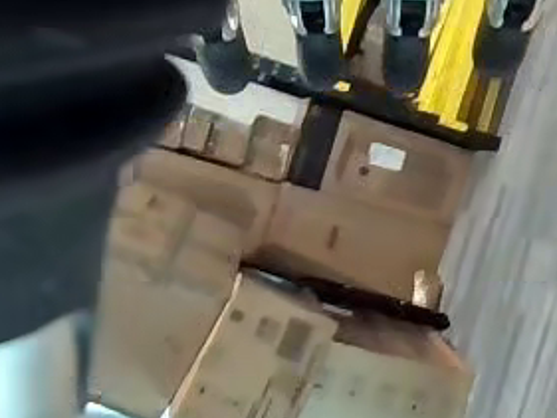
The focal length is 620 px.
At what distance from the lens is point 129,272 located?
1.366 meters

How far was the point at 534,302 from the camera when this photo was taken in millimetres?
1315

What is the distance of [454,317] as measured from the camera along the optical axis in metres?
1.634

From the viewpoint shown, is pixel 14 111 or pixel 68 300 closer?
pixel 14 111

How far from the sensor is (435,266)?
1.829 m

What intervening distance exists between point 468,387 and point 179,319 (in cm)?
68.6

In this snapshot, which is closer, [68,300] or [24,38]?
[24,38]

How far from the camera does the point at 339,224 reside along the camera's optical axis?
5.819 feet

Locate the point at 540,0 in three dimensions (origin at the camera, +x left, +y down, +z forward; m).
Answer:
(-0.065, -0.051, 0.147)

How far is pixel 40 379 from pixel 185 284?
4.296 ft

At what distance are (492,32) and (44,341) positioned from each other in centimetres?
13.4

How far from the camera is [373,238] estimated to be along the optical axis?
1.793 meters

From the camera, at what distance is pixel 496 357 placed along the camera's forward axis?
1397 millimetres

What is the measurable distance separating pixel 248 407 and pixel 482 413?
0.512 meters

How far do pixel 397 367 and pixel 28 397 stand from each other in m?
1.425

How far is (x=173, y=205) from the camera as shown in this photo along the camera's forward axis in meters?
1.398

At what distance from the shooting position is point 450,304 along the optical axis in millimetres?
1684

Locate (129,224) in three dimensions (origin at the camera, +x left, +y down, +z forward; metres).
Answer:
(0.312, 0.031, 1.359)

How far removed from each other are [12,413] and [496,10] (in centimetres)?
13.5

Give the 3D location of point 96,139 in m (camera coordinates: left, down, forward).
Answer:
(0.018, -0.007, 0.062)
